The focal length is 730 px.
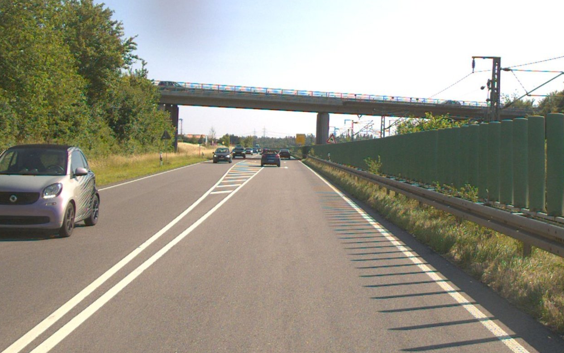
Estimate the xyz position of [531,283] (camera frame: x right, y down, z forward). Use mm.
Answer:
(2791, 1144, 8126)

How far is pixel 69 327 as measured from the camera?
641cm

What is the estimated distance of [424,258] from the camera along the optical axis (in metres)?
10.8

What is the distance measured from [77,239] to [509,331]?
8.26 m

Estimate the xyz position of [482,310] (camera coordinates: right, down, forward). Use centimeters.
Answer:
(198, 126, 721)

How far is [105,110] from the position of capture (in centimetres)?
4643

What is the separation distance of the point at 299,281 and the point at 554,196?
324cm

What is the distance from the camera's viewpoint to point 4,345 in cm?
596

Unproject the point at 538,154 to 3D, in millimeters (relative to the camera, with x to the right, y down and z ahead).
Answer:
(3367, -273, 9459)

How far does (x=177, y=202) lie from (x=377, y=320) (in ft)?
49.6

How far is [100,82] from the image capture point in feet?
147

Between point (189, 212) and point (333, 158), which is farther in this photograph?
point (333, 158)

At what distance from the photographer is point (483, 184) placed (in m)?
12.0

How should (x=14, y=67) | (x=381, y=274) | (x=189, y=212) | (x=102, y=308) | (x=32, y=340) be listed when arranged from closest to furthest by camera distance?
(x=32, y=340), (x=102, y=308), (x=381, y=274), (x=189, y=212), (x=14, y=67)

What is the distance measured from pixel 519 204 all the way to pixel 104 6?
126 feet

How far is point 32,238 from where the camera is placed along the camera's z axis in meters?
12.7

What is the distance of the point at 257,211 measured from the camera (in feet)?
60.6

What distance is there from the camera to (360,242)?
12.5 m

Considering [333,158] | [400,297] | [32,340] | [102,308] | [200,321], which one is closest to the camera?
[32,340]

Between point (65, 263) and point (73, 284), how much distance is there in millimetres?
1525

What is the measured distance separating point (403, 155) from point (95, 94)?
29.0m

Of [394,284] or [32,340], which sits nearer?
[32,340]

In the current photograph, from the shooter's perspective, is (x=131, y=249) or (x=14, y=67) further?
(x=14, y=67)
